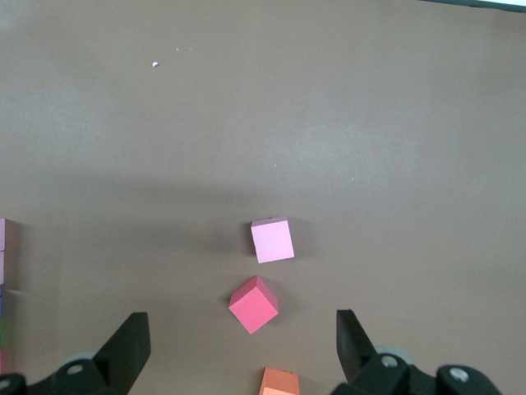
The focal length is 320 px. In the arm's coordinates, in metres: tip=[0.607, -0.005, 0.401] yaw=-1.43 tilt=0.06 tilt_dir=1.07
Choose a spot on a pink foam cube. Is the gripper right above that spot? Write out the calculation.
Pink foam cube: pixel (271, 234)
Going straight down, the gripper lands at: (267, 213)
Error right in the picture ≈ 0.009 m
Error up in the picture ≈ -0.025 m
Picture right, in the arm's axes = (cos(yaw), sin(yaw)) = (cos(-1.43), sin(-1.43)) = (0.140, -0.990)
Picture up, in the arm's axes = (-sin(yaw), cos(yaw)) = (0.990, 0.140)
Move = error right × picture right + error up × picture up = 0.009 × (0.140, -0.990) + (-0.025) × (0.990, 0.140) = (-0.023, -0.012) m
Goal = tip + move = (0.607, -0.005) + (-0.023, -0.012) = (0.584, -0.017) m
Distance to move = √((-0.023)² + (-0.012)²) = 0.026 m
Lined up (within 0.02 m)? 0.026 ≥ 0.02, so no
